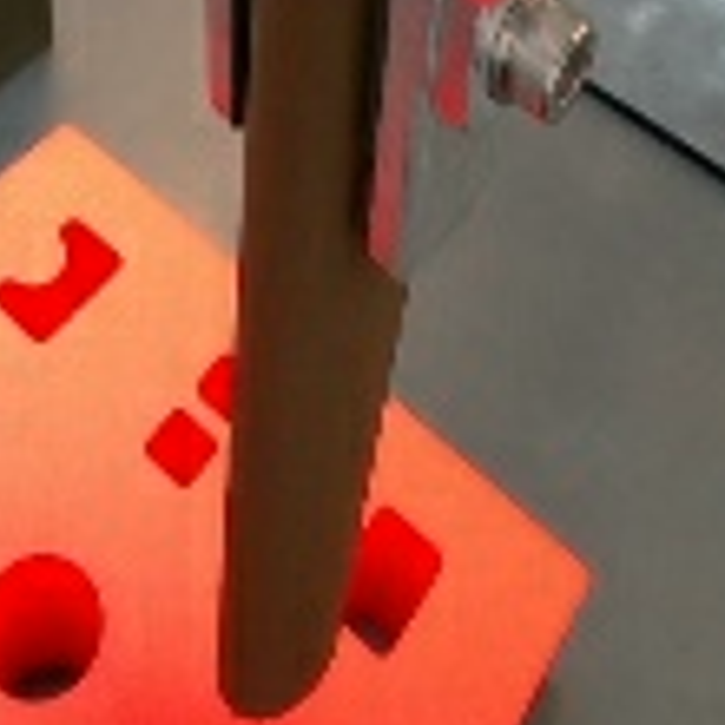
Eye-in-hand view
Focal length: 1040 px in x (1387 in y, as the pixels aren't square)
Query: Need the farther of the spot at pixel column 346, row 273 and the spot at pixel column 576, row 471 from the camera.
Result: The spot at pixel column 576, row 471
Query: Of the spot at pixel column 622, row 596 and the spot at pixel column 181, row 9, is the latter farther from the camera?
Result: Yes
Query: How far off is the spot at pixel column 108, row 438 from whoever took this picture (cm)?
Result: 32.2 cm
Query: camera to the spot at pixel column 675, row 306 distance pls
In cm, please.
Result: 47.0 cm
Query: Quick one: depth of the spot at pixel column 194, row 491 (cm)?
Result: 31.9 cm
